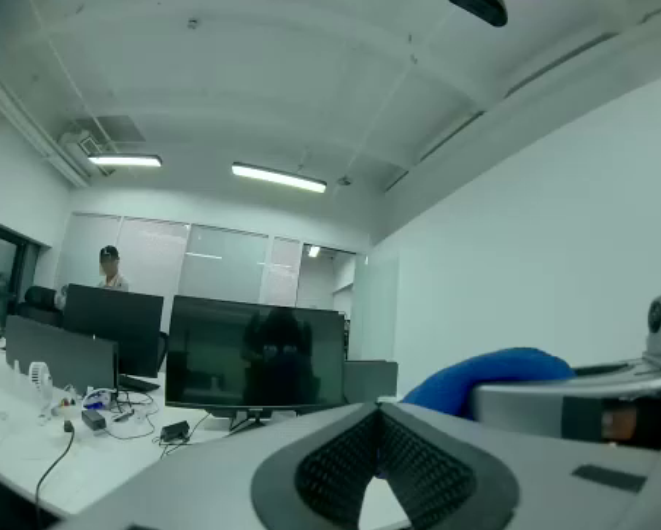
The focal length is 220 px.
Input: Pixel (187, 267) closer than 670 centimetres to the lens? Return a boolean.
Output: true
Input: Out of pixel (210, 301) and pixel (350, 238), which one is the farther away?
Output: pixel (350, 238)
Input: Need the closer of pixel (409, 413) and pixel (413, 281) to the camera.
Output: pixel (409, 413)
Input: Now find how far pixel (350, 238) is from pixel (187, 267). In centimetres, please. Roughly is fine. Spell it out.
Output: two hundred fifty-three centimetres
